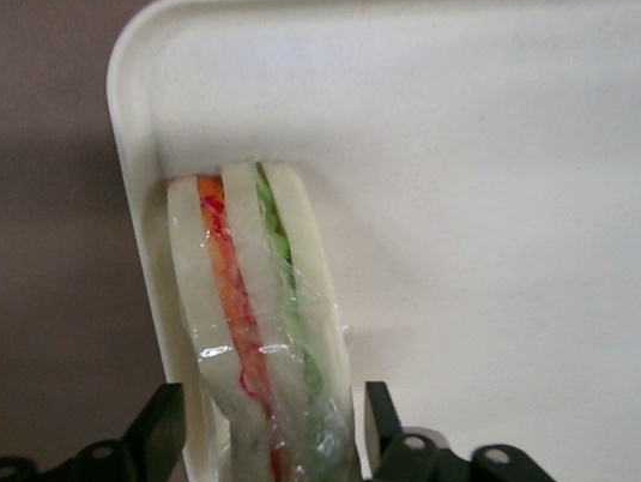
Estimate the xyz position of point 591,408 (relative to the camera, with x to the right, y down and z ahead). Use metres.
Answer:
(0.136, 0.084, 0.226)

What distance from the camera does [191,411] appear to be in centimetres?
21.2

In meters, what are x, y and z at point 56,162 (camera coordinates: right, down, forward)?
(-0.100, -0.030, 0.180)

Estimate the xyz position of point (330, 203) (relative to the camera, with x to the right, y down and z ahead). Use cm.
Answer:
(0.4, -1.5, 18.9)

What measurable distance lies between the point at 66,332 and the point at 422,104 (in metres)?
0.18

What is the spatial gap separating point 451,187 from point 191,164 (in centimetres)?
10.4

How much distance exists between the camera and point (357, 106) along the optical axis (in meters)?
0.18

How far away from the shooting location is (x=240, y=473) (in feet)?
0.47

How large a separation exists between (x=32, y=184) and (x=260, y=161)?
88 mm

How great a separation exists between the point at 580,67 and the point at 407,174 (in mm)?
79

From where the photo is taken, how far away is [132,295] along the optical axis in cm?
19.7

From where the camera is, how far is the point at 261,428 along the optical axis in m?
0.14

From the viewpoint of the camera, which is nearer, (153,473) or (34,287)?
(153,473)

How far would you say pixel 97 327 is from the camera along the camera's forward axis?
0.659 feet

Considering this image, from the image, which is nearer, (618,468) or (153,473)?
(153,473)

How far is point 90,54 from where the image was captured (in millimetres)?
170

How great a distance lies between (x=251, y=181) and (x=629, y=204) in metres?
0.16

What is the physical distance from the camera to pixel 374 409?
0.438 ft

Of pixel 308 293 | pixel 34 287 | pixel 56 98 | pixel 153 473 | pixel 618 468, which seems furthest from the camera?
pixel 618 468

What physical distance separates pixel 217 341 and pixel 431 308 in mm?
101

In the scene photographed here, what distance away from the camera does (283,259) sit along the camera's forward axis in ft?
0.52

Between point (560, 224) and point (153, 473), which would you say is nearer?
point (153, 473)

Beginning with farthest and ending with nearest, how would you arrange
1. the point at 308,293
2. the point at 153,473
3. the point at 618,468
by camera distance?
the point at 618,468 → the point at 308,293 → the point at 153,473
